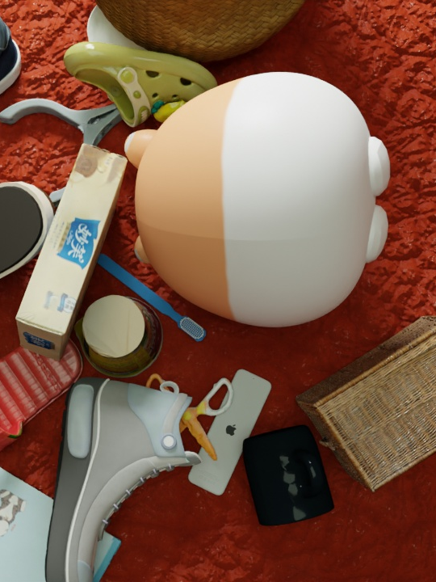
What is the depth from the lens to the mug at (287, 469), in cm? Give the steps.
Opposite edges: (274, 430), (297, 522)
Physical span across the view ≈ 10.3 cm
Apparent span = sqrt((297 - 274)^2 + (522 - 430)^2) = 95 px
Focal length ≈ 740 px
Depth = focal length * physical span / apparent span = 740 * 10.3 / 95 = 80.2 cm
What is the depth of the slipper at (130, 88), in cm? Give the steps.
Opposite edges: (63, 56), (217, 85)
Physical span across the view ≈ 18.6 cm
Apparent span = sqrt((217 - 63)^2 + (85 - 56)^2) = 157 px
Depth = focal length * physical span / apparent span = 740 * 18.6 / 157 = 87.7 cm
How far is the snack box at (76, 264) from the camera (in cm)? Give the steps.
Opposite edges: (105, 149), (33, 352)
Physical span across the view ≈ 24.0 cm
Apparent span = sqrt((105 - 33)^2 + (352 - 149)^2) = 215 px
Depth = focal length * physical span / apparent span = 740 * 24.0 / 215 = 82.6 cm
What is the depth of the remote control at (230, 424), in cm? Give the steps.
Opposite edges: (256, 375), (203, 489)
Physical span across the view ≈ 14.9 cm
Apparent span = sqrt((256 - 203)^2 + (489 - 375)^2) = 126 px
Depth = focal length * physical span / apparent span = 740 * 14.9 / 126 = 87.5 cm
